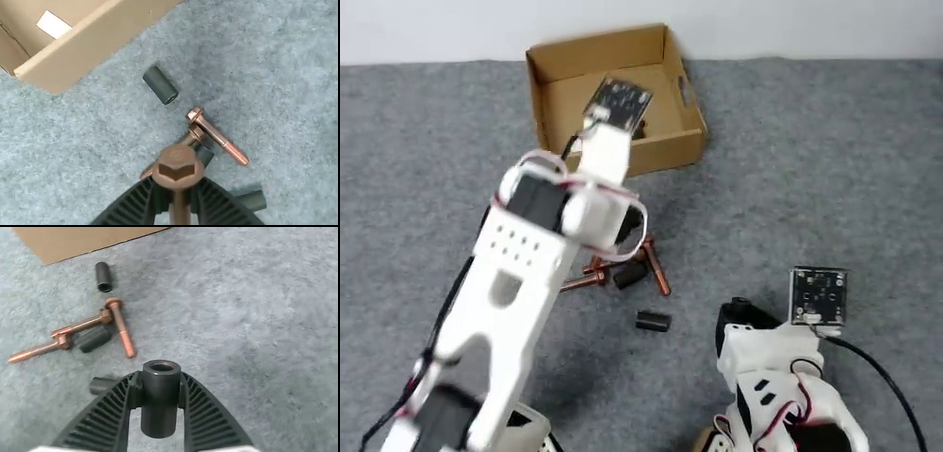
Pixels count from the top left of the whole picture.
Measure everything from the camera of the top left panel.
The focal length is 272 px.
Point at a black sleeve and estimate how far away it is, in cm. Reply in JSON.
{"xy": [160, 86], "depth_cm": 25.3}
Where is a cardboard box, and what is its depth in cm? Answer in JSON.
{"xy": [91, 39], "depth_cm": 21.8}
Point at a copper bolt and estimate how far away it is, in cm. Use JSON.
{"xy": [178, 172], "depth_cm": 12.3}
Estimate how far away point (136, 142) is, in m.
0.266
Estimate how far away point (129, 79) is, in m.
0.269
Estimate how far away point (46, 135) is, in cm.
26.5
